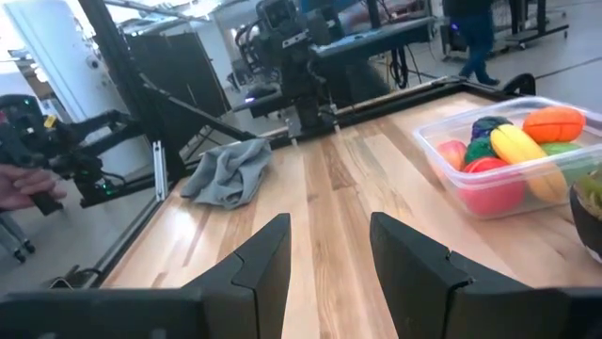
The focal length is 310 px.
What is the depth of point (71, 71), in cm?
365.2
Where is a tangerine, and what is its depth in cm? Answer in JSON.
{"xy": [555, 122], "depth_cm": 31.9}
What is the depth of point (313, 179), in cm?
54.5
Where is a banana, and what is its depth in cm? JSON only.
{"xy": [516, 146], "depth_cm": 30.8}
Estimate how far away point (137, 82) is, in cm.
68.3
